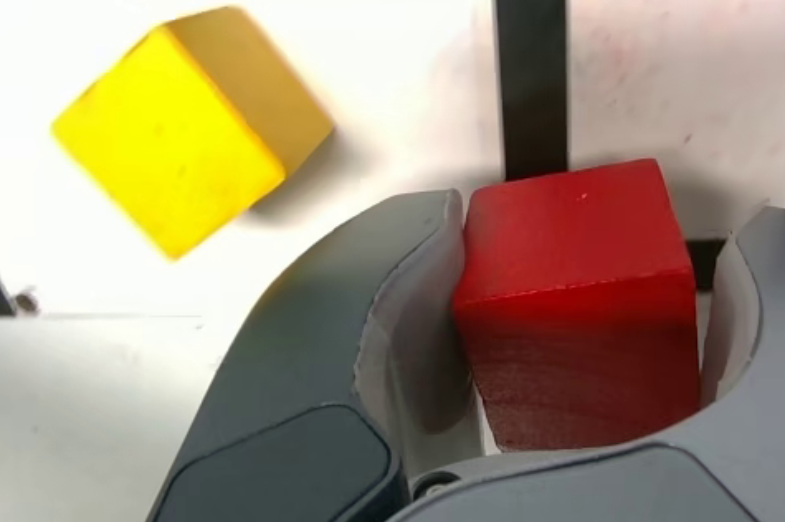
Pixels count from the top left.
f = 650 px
Measured in 3D, the distance from the red cube near (574, 294) to the yellow cube near (204, 118) is 8.8 cm.
The breadth of the yellow cube near (204, 118) is about 5.4 cm.
The image puts the red cube near (574, 294) at a depth of 10.8 cm.
